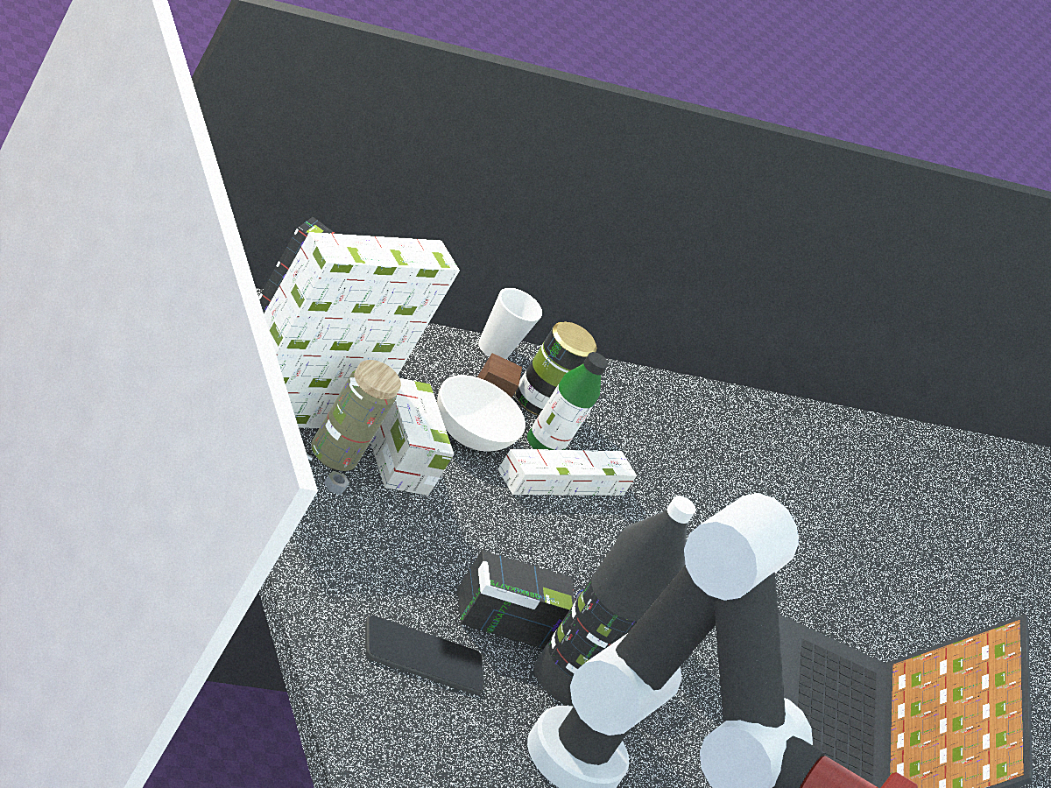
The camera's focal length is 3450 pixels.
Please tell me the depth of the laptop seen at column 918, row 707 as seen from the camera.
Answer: The laptop seen at column 918, row 707 sits about 4.47 m away.
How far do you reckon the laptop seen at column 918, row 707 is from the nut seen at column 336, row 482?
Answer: It comes to 0.81 m.
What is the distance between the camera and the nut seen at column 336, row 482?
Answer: About 4.31 m.
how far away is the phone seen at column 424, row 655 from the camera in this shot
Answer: The depth is 4.15 m.
